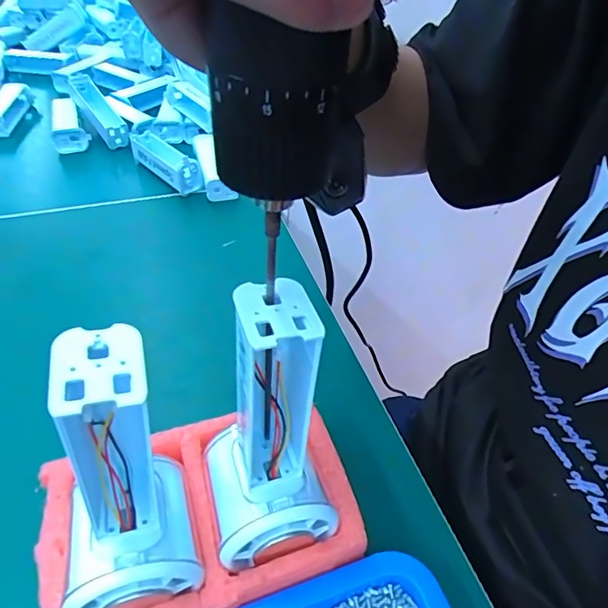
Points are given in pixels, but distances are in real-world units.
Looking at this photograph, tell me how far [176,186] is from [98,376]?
0.412 m

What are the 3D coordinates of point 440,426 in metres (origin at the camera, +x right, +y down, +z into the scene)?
(0.109, 0.097, 0.386)

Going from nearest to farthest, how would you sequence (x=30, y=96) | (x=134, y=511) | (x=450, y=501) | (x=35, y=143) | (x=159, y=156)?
1. (x=134, y=511)
2. (x=450, y=501)
3. (x=159, y=156)
4. (x=35, y=143)
5. (x=30, y=96)

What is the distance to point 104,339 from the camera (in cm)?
15.1

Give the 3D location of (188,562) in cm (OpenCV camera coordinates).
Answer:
(-4.8, 10.8, 20.3)

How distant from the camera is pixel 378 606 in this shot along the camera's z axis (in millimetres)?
229

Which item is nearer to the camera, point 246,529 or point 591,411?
point 246,529

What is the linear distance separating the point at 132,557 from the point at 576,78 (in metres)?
0.295

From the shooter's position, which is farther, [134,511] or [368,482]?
[368,482]

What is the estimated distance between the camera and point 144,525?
0.660ft

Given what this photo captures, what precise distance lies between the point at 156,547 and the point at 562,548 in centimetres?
22.5

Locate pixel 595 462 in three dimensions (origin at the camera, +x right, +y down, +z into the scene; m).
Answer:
(0.153, 0.083, 0.253)

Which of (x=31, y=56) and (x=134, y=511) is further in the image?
(x=31, y=56)

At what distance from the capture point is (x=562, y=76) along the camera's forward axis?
24.1 centimetres

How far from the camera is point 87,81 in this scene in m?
0.623

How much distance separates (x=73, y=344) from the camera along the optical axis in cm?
14.7

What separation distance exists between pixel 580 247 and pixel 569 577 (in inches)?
7.31

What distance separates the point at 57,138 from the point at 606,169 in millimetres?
578

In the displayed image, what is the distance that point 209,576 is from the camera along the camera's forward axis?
0.701ft

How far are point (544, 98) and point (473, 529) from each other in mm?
260

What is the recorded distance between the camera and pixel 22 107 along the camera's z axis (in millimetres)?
676

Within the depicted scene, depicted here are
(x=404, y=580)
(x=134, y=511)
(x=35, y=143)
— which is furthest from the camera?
(x=35, y=143)

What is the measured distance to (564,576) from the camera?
27.6 cm
